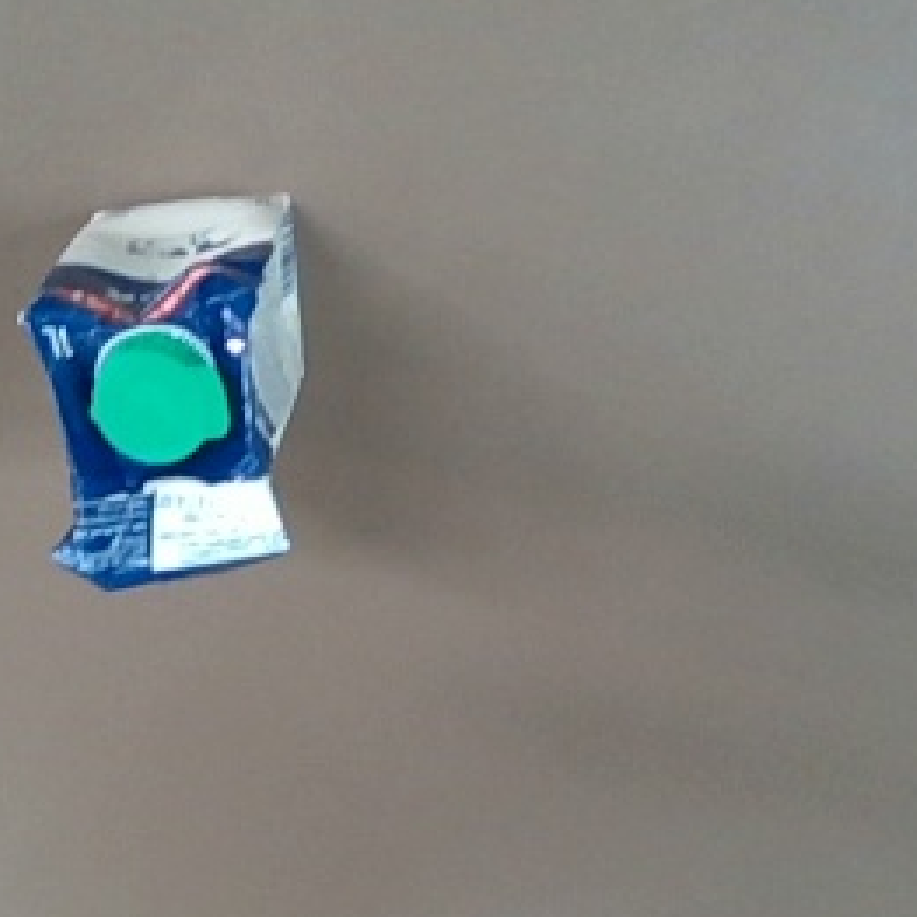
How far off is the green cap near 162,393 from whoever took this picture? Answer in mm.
338 millimeters

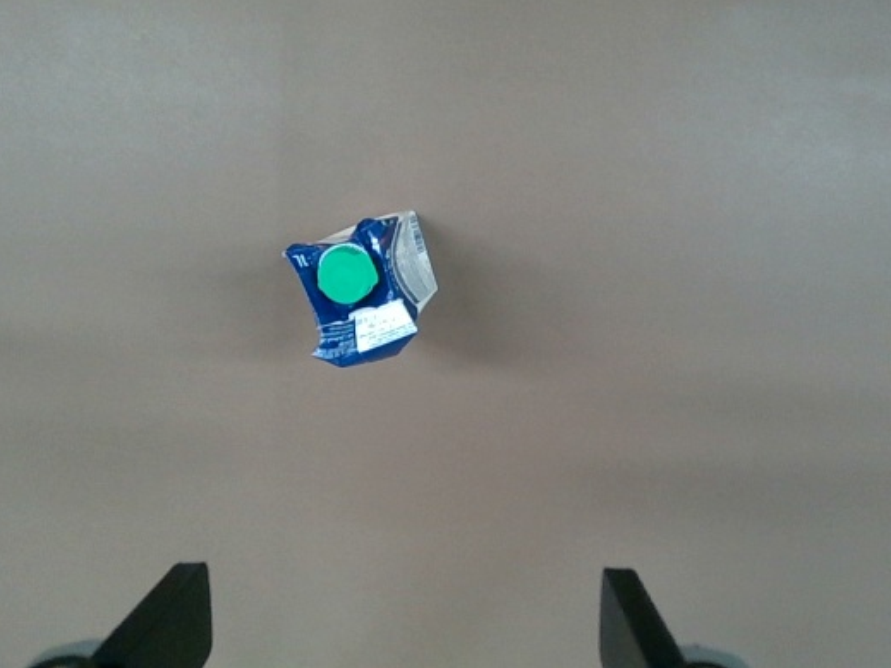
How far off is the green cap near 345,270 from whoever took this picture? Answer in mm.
371 millimeters

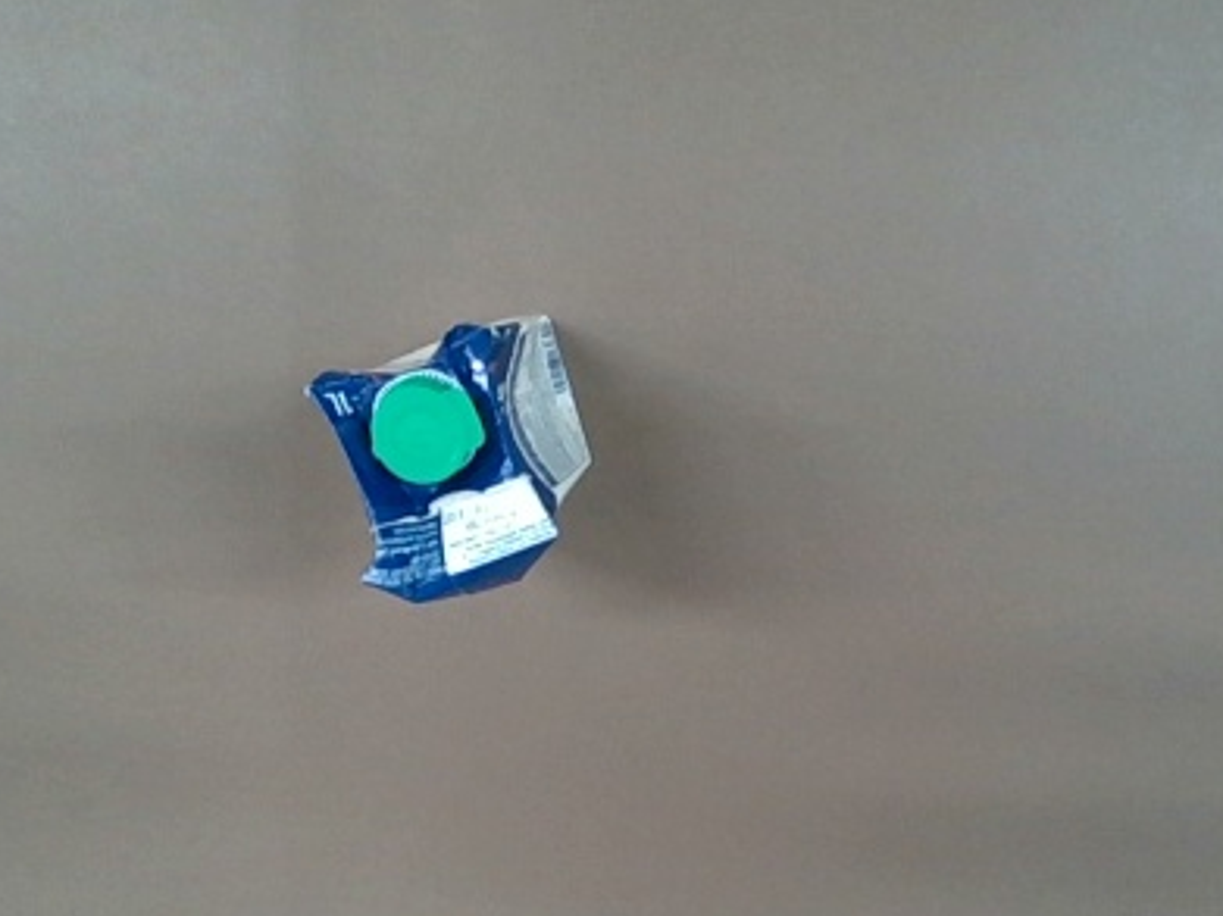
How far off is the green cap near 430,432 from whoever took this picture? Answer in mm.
362 millimeters

